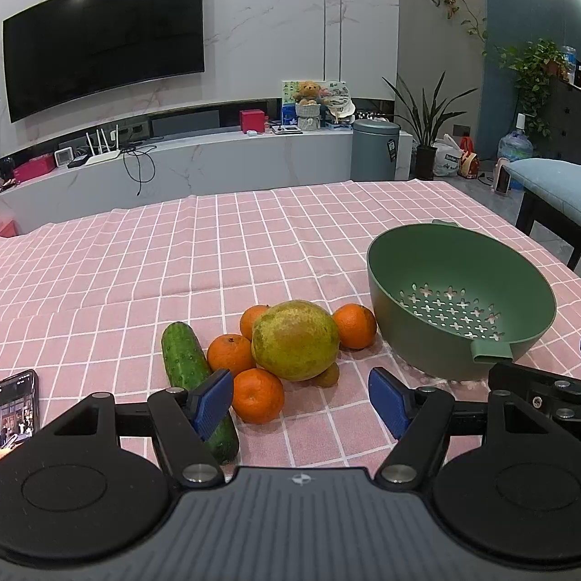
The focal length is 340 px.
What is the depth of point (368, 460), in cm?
23.1
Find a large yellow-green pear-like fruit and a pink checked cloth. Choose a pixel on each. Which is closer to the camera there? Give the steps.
Large yellow-green pear-like fruit: at (295, 340), depth ≈ 22.7 cm
Pink checked cloth: at (76, 301), depth ≈ 38.3 cm
Depths: 22.7 < 38.3
Answer: large yellow-green pear-like fruit
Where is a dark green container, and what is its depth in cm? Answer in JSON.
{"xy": [459, 303], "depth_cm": 37.8}
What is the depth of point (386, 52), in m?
1.677
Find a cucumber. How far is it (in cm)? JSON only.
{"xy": [184, 360], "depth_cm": 26.2}
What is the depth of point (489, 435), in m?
0.066
